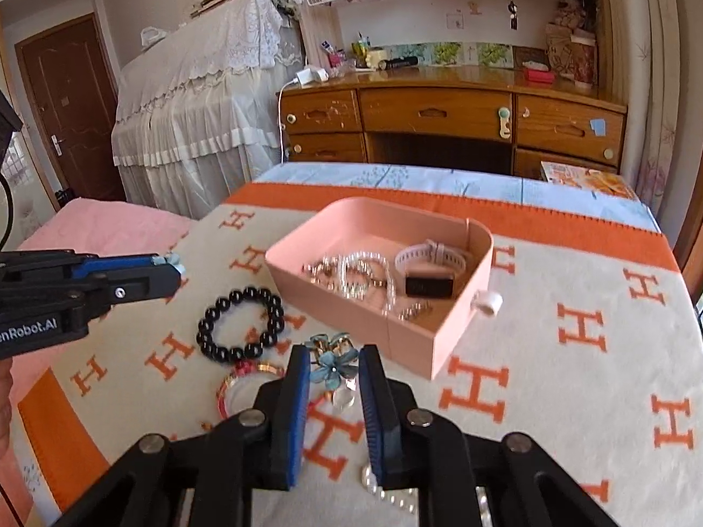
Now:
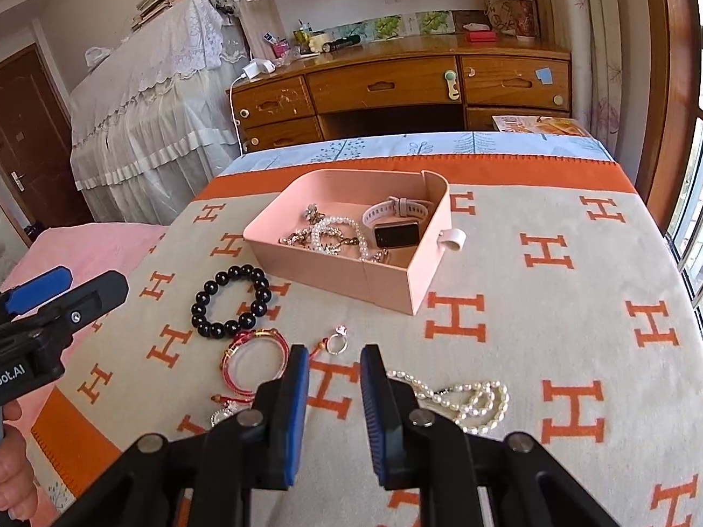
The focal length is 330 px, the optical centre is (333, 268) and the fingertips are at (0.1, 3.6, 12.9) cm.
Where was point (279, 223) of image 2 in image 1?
[307, 249]
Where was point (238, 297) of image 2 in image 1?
[249, 321]
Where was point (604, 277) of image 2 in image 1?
[634, 364]
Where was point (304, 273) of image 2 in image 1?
[322, 311]
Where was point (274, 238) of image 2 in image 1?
[298, 264]
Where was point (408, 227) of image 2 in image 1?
[442, 281]
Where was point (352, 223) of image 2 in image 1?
[383, 262]
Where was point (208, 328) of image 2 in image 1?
[212, 349]
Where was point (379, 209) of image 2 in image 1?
[414, 253]
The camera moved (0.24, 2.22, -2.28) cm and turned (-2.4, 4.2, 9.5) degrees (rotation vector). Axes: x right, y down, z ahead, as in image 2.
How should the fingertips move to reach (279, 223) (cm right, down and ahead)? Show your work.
In image 1: (307, 249)
Lens distortion: small
With the camera's turn undone = (307, 249) rotated by (2.4, -4.2, -9.5) degrees = (278, 242)
Disparity in y = 242 - 223 = 19 px
Pixels from centre = 242 - 268 = -26 px
Depth = (focal length × move down - pixels from centre × move ahead) / disparity = (330 × 2.22 - (-26) × (-2.28)) / 19 = (732.6 - 59.28) / 19 = 673.32 / 19 = 35.4 cm
Right of the camera = (x - centre x) × depth / focal length = (279 - 333) × 35.4 / 330 = -5.8 cm
Down from the camera = (y - centre y) × depth / focal length = (223 - 268) × 35.4 / 330 = -4.8 cm
Offset = (right, down, depth) - fingertips = (-5.8, -4.8, 35.4) - (0.1, 3.6, 12.9) = (-5.9, -8.4, 22.5) cm
Between the fingers? no
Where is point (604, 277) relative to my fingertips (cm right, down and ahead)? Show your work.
In image 1: (634, 364)
Lens distortion: too large to triangulate
Estimated depth ≈ 21.2 cm
Right of the camera ≈ 23.1 cm
Down from the camera ≈ 0.7 cm
Offset = (right, down, depth) - fingertips = (23.1, 0.7, 21.2) - (0.1, 3.6, 12.9) = (23.0, -2.9, 8.3) cm
Between the fingers? no
